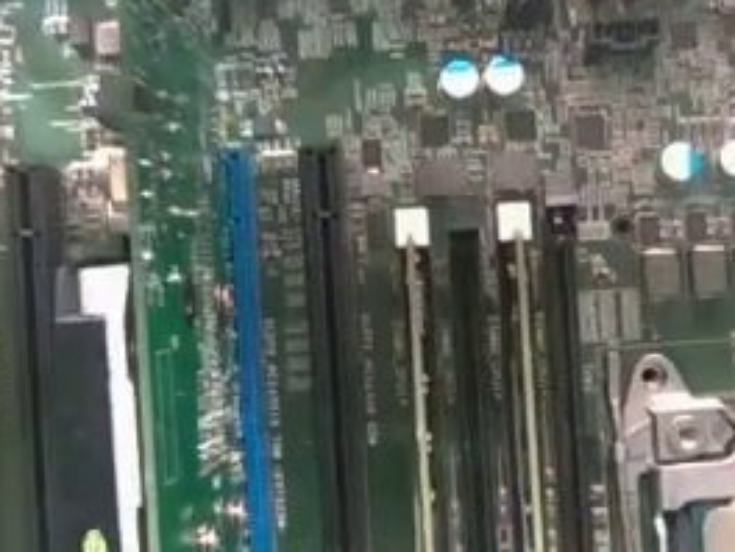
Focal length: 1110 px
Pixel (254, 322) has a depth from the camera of 23.7 cm.
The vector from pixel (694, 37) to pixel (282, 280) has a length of 10.3 cm.
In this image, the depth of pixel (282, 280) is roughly 24.0 cm.
